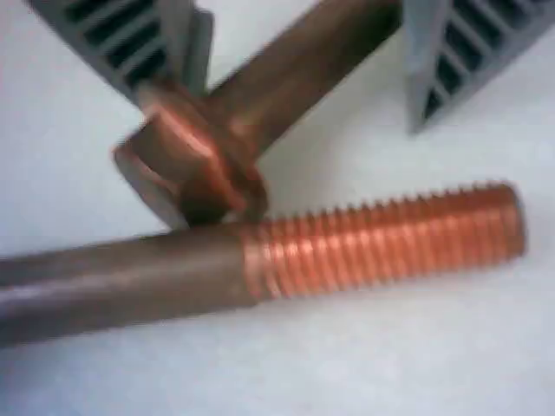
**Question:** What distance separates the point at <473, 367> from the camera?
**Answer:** Its depth is about 14.8 cm.

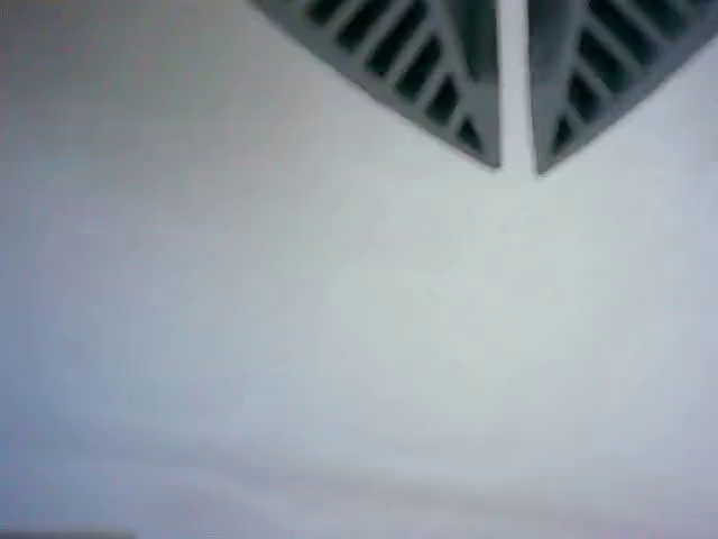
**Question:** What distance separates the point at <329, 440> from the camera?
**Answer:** Its depth is about 19.6 cm.

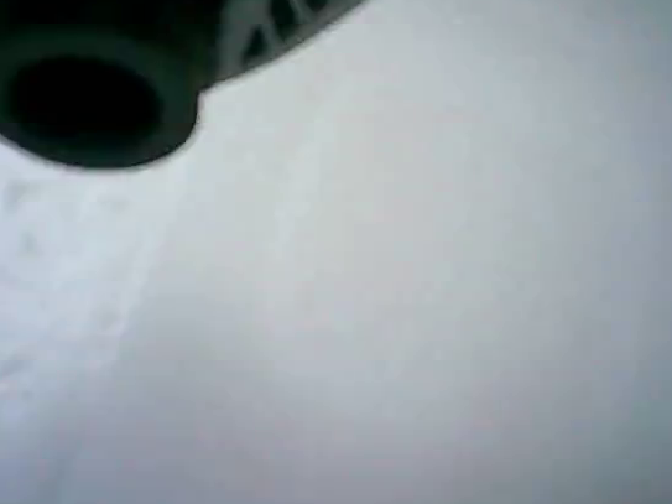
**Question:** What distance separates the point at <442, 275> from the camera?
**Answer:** Its depth is about 19.8 cm.

